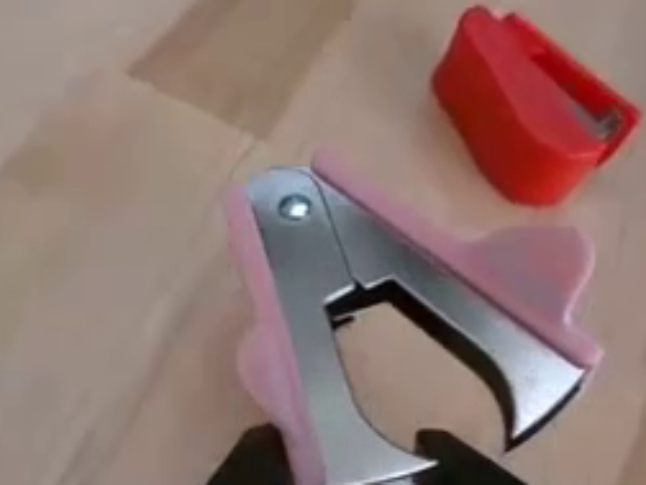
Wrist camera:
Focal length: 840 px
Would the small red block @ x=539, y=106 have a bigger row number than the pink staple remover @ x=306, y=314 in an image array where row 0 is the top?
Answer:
no
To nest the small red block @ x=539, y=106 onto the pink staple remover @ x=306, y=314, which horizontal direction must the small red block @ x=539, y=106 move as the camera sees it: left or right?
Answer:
left
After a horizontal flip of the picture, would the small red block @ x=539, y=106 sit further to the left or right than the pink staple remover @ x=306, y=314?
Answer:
left
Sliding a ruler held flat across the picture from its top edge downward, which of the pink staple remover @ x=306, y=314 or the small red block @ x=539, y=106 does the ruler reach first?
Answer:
the small red block
